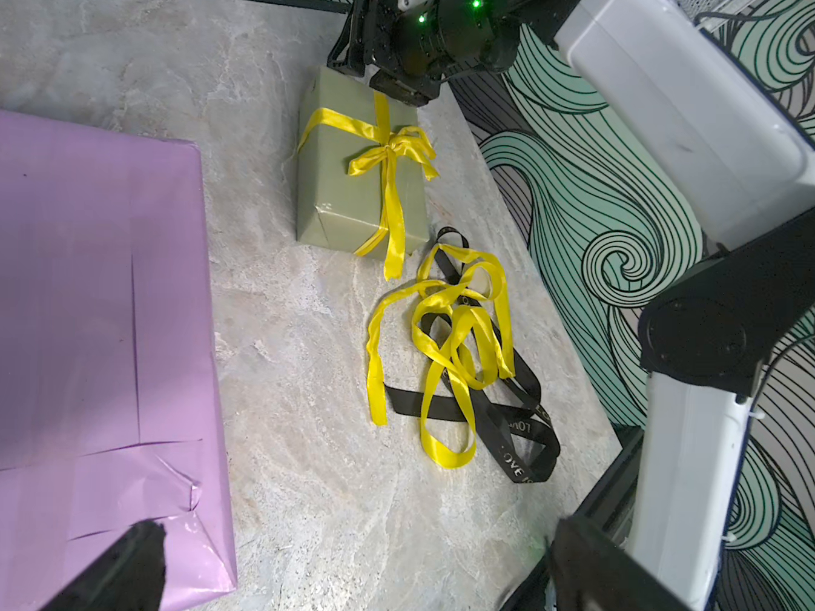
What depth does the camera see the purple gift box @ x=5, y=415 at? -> 17.1 centimetres
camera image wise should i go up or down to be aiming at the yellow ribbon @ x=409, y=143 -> Up
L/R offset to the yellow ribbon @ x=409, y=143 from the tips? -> Right: 5.8 centimetres
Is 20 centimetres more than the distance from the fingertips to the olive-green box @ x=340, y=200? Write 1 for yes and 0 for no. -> 0
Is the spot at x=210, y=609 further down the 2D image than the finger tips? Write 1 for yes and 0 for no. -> 1
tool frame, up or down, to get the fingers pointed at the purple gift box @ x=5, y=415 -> Down
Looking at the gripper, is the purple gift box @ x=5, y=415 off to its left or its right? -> Left
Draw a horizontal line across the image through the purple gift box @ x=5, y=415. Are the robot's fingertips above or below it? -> Below
